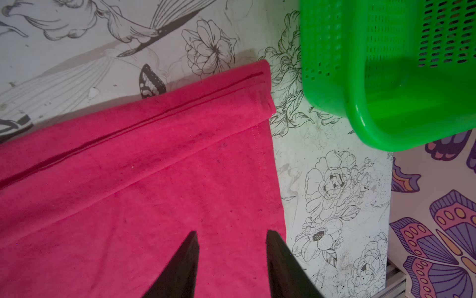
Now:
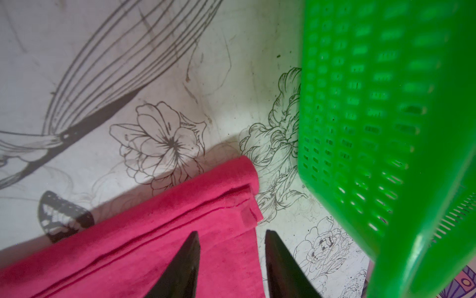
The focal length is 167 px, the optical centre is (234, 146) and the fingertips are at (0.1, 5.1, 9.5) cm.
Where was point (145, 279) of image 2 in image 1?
[193, 139]
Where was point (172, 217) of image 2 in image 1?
[214, 90]
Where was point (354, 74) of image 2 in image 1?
out of view
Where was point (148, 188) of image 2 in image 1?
[198, 78]
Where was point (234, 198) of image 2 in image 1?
[253, 80]
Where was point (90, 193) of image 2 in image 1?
[167, 72]
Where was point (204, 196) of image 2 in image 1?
[235, 79]
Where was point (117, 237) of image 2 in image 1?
[180, 97]
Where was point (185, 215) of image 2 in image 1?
[221, 90]
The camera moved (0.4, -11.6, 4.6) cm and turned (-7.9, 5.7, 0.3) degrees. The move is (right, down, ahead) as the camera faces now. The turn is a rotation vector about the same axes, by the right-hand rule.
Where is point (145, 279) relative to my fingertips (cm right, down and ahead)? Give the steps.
Match in image 1: (193, 139)
Lens distortion: small
Without the rotation = (193, 139) rotated by (7.9, -5.7, -0.3) degrees = (174, 115)
Disparity in y = 115 − 279 = -164 px
Pixels from centre = 115 − 146 = -31 px
Depth = (focal length × move down − pixels from centre × move ahead) ÷ disparity = (167 × (-11.6) − (-31) × 4.6) ÷ (-164) = (-1937.2 − (-142.6)) ÷ (-164) = -1794.6 ÷ (-164) = 10.9 cm
Right of the camera ≈ -5.8 cm
Down from the camera ≈ 8.0 cm
Offset = (right, down, depth) − fingertips = (-5.8, 8.0, 10.9) − (0.1, 5.1, 9.5) = (-5.9, 2.9, 1.4) cm
Between the fingers? no
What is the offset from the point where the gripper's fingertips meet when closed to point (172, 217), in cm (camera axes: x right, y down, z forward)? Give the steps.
Match in image 1: (214, 90)
Lens distortion: small
Without the rotation = (214, 90) rotated by (7.9, -5.7, -0.3) degrees = (195, 62)
Disparity in y = 62 − 217 = -155 px
Pixels from centre = 62 − 146 = -84 px
Depth = (focal length × move down − pixels from centre × move ahead) ÷ disparity = (167 × (-11.6) − (-84) × 4.6) ÷ (-155) = (-1937.2 − (-386.4)) ÷ (-155) = -1550.8 ÷ (-155) = 10.0 cm
Right of the camera ≈ -3.7 cm
Down from the camera ≈ 4.0 cm
Offset = (right, down, depth) − fingertips = (-3.7, 4.0, 10.0) − (0.1, 5.1, 9.5) = (-3.8, -1.1, 0.5) cm
Between the fingers? maybe
